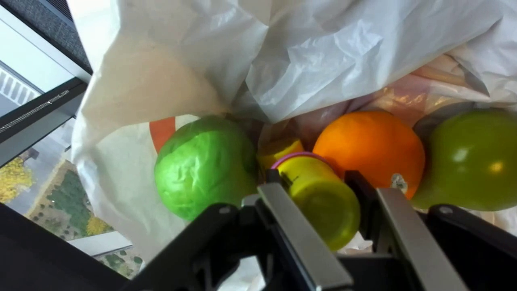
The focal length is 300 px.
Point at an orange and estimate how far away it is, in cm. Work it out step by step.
Position in the image: (366, 142)
Edges: (323, 132), (424, 164)
Apparent size = √((424 − 323)² + (164 − 132)²) = 106 px
Real size ≈ 6.7 cm
Distance from the camera = focal length × real size / apparent size = 300 × 6.7 / 106 = 19.0 cm
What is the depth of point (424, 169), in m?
0.204
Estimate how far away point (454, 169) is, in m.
0.183
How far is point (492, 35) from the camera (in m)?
0.151
